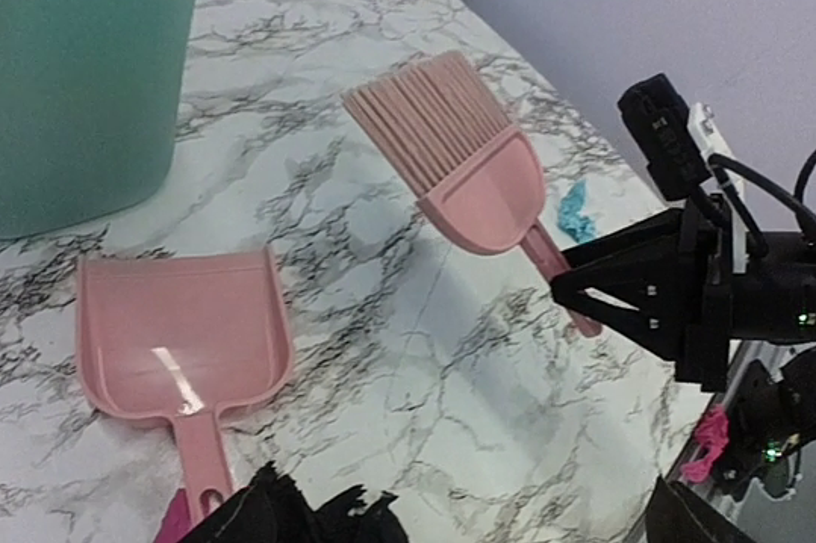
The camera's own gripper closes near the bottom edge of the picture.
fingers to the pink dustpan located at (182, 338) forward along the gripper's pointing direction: 18.8 cm
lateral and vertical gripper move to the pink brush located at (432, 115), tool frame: left by 1.5 cm, up by 4.3 cm
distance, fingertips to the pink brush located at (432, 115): 21.7 cm
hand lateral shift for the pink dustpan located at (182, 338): left by 18.2 cm
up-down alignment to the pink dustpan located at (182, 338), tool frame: down by 8.9 cm
